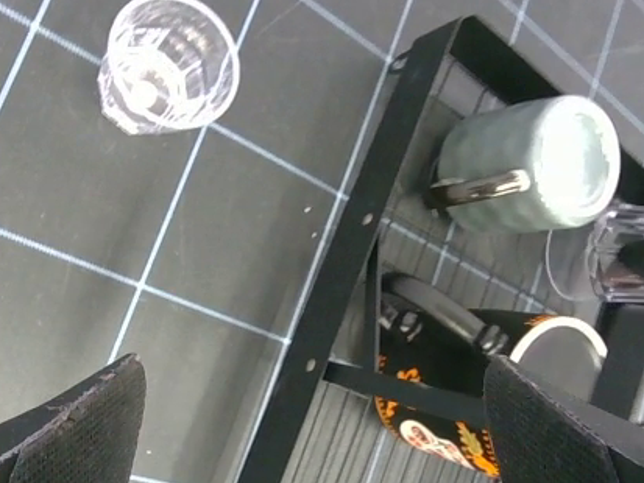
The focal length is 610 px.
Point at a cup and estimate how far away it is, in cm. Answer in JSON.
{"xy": [167, 77], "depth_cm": 35.0}
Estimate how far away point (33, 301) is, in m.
0.328
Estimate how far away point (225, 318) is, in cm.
38.6
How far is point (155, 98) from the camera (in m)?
0.348
